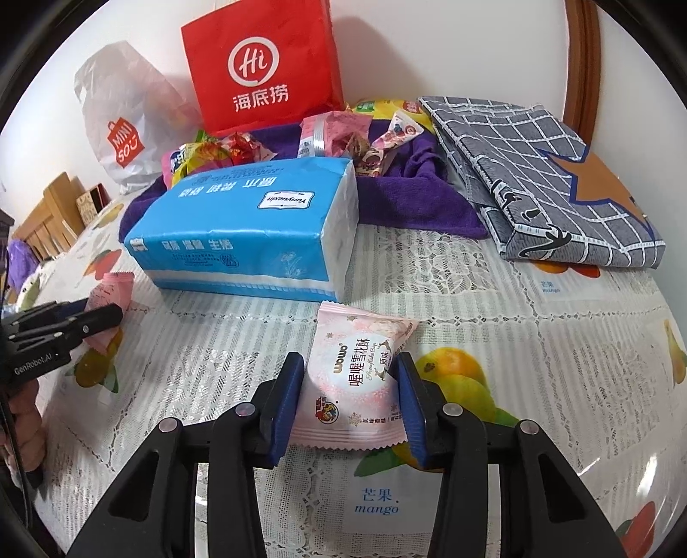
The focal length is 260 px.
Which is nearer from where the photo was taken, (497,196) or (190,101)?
(497,196)

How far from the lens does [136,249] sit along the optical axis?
0.137 meters

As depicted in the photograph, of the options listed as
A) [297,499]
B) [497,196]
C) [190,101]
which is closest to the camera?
[297,499]

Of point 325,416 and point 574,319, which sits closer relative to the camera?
point 325,416

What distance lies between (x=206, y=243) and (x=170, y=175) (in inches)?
7.50

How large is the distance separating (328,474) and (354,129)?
26.6 cm

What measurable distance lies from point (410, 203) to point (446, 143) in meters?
0.177

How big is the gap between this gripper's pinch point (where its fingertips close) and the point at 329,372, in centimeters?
2.6

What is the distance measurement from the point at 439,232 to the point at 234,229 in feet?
0.474

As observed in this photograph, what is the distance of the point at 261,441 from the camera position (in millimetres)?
66

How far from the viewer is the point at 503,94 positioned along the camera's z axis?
0.332m

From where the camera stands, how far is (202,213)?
129 millimetres

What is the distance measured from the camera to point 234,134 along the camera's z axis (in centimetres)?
27.1

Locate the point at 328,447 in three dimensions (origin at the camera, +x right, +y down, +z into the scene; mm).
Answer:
(-8, 63, 93)

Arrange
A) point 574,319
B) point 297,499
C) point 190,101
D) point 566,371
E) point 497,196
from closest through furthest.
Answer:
1. point 297,499
2. point 566,371
3. point 574,319
4. point 497,196
5. point 190,101

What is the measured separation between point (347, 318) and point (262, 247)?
5.4 centimetres

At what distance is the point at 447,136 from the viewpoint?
0.237m

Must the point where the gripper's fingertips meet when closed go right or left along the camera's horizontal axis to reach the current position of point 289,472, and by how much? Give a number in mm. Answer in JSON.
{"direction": "left", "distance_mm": 27}

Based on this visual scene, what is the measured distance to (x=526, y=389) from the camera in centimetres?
10.7

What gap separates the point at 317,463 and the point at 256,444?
43 mm

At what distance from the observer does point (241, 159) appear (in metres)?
0.254

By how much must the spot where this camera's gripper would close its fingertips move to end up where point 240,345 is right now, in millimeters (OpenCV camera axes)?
(-63, -6, 11)

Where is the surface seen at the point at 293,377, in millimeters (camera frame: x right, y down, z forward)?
(-22, 33, 98)

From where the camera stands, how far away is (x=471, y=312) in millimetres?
142

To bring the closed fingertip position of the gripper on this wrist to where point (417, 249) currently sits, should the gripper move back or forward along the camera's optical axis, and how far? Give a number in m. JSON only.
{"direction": "forward", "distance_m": 0.051}

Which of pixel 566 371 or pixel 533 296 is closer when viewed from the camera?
pixel 566 371

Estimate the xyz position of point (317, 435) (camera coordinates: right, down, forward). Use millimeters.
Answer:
(-13, 57, 95)
